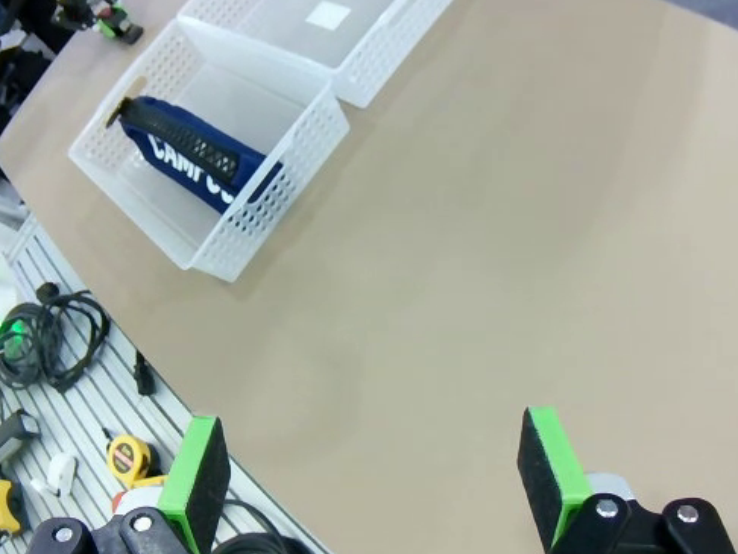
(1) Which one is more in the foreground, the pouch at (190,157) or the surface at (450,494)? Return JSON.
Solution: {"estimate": "surface at (450,494)"}
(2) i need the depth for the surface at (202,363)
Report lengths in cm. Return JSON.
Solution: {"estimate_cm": 50.7}
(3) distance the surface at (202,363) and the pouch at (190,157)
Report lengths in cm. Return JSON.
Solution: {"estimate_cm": 19.5}
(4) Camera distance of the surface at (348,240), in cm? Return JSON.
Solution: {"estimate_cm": 49.3}
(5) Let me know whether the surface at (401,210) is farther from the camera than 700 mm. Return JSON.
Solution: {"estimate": false}
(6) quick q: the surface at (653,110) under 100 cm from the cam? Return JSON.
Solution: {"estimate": true}
